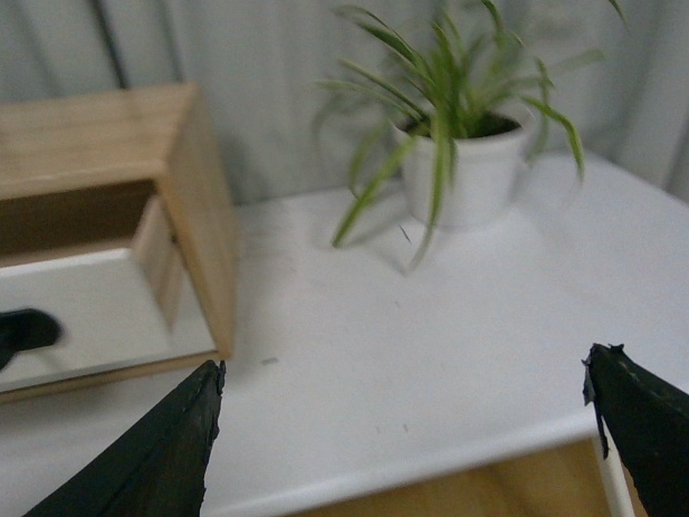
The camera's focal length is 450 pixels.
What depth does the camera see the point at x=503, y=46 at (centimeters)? ~56.6cm.
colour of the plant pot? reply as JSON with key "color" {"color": "white"}
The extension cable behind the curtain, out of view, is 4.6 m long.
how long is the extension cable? The extension cable is 4.6 m long.
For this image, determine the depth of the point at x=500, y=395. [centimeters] ~38.5cm.
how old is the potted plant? Can't tell the plant's age from a photo.
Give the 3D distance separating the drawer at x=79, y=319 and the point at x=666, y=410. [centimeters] ~28.5cm.
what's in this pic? A slightly blurry view of a white table with a wooden box whose white-fronted drawer is partly open, a leafy green plant in a pot, a pale curtain behind, and dark gripper fingers at the bottom edges.
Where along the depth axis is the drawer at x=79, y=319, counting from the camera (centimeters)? ~26.4cm.
